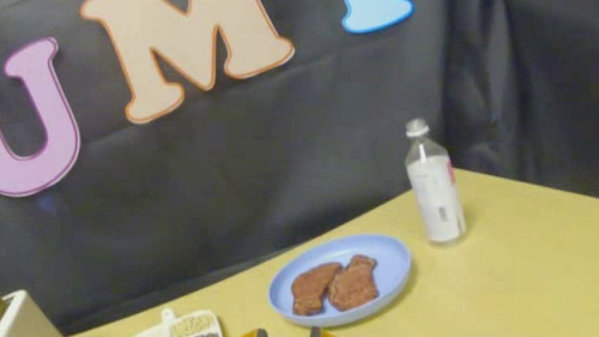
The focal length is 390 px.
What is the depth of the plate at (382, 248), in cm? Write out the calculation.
Physical size ≈ 20.9 cm
Opposite edges: (271, 302), (410, 260)
Size in the image = sqrt((410 - 271)^2 + (302 - 260)^2) = 145 px
Distance from the camera = focal length * physical size / size in the image = 390 * 20.9 / 145 = 56.2 cm
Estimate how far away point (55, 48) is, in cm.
61.8
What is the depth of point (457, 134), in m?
0.90
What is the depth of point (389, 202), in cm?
83.4
